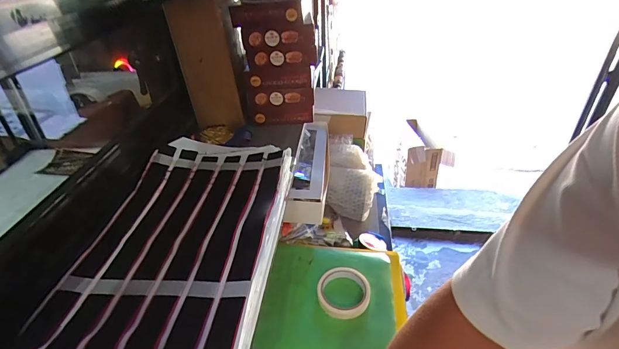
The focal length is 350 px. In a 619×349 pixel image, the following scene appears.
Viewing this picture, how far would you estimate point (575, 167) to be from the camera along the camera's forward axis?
0.833ft

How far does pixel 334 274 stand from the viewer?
669 mm

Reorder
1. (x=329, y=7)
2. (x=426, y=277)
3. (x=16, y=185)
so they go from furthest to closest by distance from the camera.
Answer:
(x=426, y=277)
(x=329, y=7)
(x=16, y=185)

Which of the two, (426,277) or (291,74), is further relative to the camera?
(426,277)

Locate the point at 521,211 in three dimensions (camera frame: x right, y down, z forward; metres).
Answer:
(0.169, 0.030, 0.282)

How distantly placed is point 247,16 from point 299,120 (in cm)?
21.1

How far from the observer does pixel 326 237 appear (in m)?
0.80

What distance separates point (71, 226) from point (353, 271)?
1.507ft

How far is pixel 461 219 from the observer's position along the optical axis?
196.7cm

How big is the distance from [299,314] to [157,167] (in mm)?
351

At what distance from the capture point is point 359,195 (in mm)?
836

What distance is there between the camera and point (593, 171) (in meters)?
0.24

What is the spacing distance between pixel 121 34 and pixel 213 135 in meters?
0.23

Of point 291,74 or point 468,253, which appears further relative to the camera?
point 468,253

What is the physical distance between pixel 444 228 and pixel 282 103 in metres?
1.53

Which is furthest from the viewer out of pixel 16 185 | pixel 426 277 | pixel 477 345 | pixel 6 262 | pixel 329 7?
pixel 426 277

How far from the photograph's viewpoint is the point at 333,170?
875 millimetres

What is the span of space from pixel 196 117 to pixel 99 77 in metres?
0.25

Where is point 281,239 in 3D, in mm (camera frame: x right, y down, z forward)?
(-60, 138, 752)

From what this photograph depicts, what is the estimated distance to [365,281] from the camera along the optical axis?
64.7 centimetres

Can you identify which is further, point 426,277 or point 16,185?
point 426,277

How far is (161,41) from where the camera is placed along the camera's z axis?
0.60m

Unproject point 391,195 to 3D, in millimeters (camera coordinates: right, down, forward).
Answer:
(538, 137, 2328)
